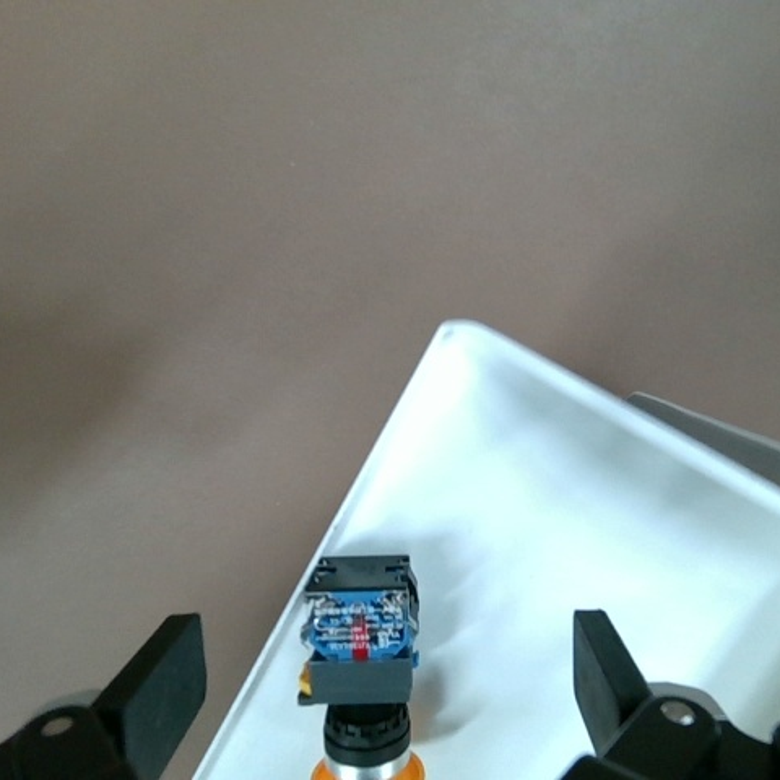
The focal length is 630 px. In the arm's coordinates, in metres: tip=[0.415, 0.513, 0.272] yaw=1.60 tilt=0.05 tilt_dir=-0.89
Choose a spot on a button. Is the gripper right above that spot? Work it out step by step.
Button: at (363, 645)
Going straight down, the gripper lands at: (407, 519)
Error right in the image ≈ -0.014 m
Error up in the image ≈ -0.036 m
Image right, in the arm's axes = (cos(yaw), sin(yaw)) = (cos(1.60), sin(1.60)) = (-0.029, 1.000)
Image up, in the arm's axes = (-sin(yaw), cos(yaw)) = (-1.000, -0.029)
Move = error right × image right + error up × image up = -0.014 × (-0.029, 1.000) + (-0.036) × (-1.000, -0.029) = (0.036, -0.013) m
Goal = tip + move = (0.415, 0.513) + (0.036, -0.013) = (0.451, 0.500) m
Distance to move = √(0.036² + (-0.013)²) = 0.038 m
Lined up (within 0.02 m)? 0.038 ≥ 0.02, so no
